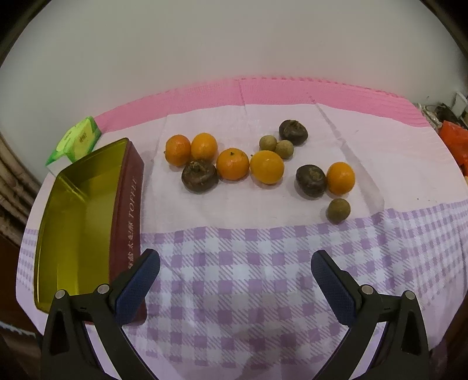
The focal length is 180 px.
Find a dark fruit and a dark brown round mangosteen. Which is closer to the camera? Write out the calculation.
Dark fruit: pixel (293, 131), depth ≈ 22.9 cm
Dark brown round mangosteen: pixel (199, 173), depth ≈ 20.1 cm
Comparison: 20.1 < 22.9
Closer to the camera: dark brown round mangosteen
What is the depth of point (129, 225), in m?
0.17
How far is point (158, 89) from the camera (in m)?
0.39
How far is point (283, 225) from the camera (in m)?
0.18
